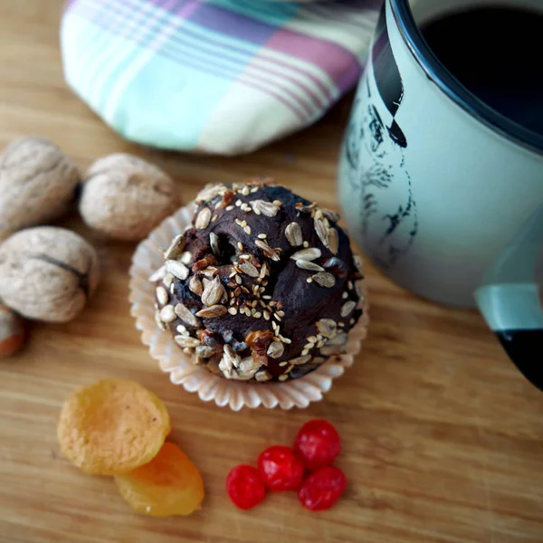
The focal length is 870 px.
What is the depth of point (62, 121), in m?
0.36
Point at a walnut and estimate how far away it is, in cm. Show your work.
Position in the image: (127, 196)
Edge pixels: (81, 195), (179, 198)
Span in the image = sqrt((179 - 81)^2 + (198 - 195)^2) = 98 px
Actual span: about 3.7 cm
Distance = focal length * actual span / span in the image = 870 * 3.7 / 98 = 32.8 cm
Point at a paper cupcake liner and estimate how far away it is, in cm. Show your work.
Position in the image: (200, 374)
Edge pixels: (131, 280), (318, 401)
Span in the image = sqrt((318 - 131)^2 + (401 - 280)^2) = 223 px
Actual span: about 7.9 cm
Distance = focal length * actual span / span in the image = 870 * 7.9 / 223 = 30.8 cm
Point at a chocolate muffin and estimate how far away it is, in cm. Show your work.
Position in the image: (259, 283)
Edge pixels: (166, 261), (360, 307)
Span in the image = sqrt((360 - 166)^2 + (307 - 261)^2) = 199 px
Actual span: about 6.4 cm
Distance = focal length * actual span / span in the image = 870 * 6.4 / 199 = 28.0 cm
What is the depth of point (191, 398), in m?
0.31
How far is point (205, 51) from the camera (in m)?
0.36
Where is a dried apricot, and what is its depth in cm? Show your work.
Position in the image: (112, 427)
Edge pixels: (58, 437), (168, 416)
Span in the image = sqrt((168 - 58)^2 + (437 - 416)^2) = 112 px
Actual span: about 3.8 cm
Distance = focal length * actual span / span in the image = 870 * 3.8 / 112 = 29.5 cm
